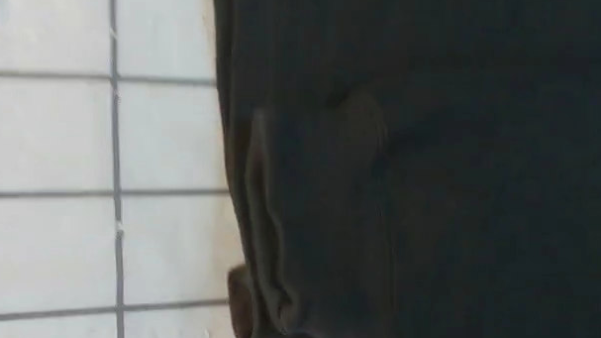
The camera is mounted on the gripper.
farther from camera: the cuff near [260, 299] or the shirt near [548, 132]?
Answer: the shirt
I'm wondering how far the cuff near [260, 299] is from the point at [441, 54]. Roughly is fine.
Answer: 5 inches
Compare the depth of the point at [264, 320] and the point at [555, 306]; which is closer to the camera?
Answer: the point at [264, 320]
